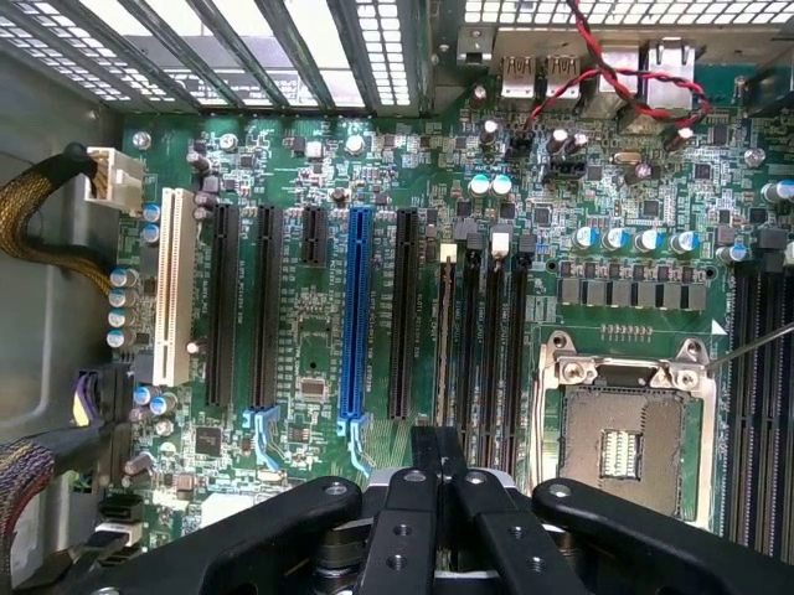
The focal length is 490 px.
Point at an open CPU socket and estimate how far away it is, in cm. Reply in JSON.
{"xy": [628, 439], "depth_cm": 20.8}
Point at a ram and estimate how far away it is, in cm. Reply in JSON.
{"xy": [446, 342], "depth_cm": 21.1}
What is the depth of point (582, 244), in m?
0.203
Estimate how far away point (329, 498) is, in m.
0.100
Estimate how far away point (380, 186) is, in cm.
21.7
